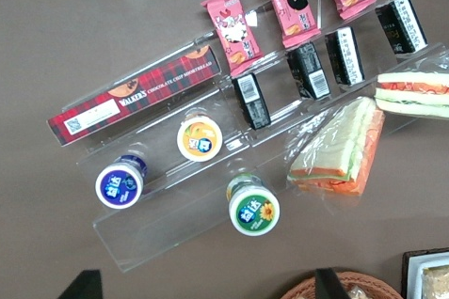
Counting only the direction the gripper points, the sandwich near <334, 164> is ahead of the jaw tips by 23.2 centimetres.
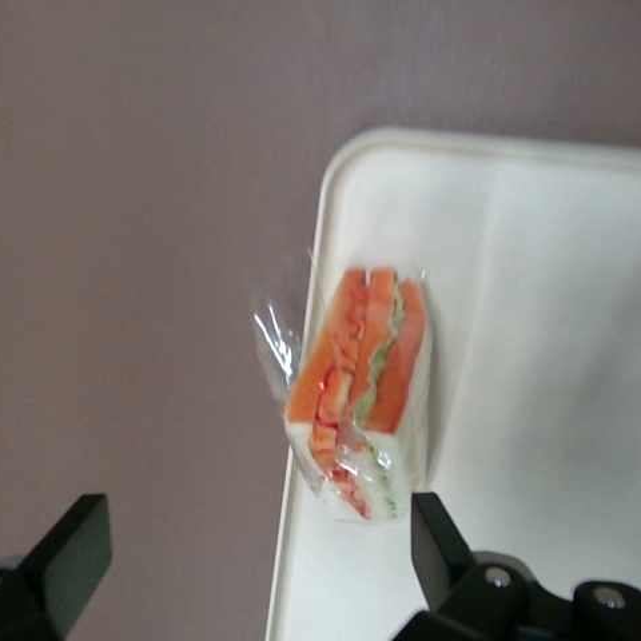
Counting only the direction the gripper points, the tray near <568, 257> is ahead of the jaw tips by 10.4 centimetres.
